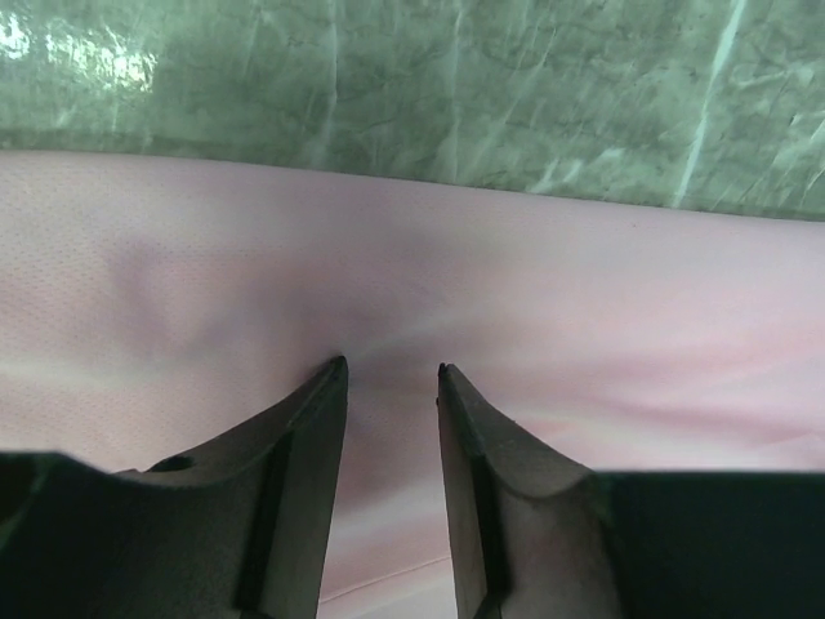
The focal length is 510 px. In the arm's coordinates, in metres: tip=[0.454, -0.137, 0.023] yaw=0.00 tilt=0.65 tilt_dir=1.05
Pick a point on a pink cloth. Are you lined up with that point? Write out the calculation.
Pink cloth: at (175, 290)
Going straight down, the gripper lands at: (382, 361)
Gap right in the image ≈ -0.055 m
Gap up in the image ≈ 0.029 m
Image right, in the arm's axes = (cos(yaw), sin(yaw)) = (cos(0.00), sin(0.00)) = (1.000, 0.000)
Image up, in the arm's axes = (-sin(yaw), cos(yaw)) = (0.000, 1.000)
Move = gap right · image right + gap up · image up = -0.055 · (1.000, 0.000) + 0.029 · (0.000, 1.000) = (-0.055, 0.029) m
Goal = tip + move = (0.454, -0.137) + (-0.055, 0.029) = (0.399, -0.108) m
Distance to move = √((-0.055)² + 0.029²) = 0.062 m
Lined up (within 0.02 m)? 0.062 ≥ 0.02, so no
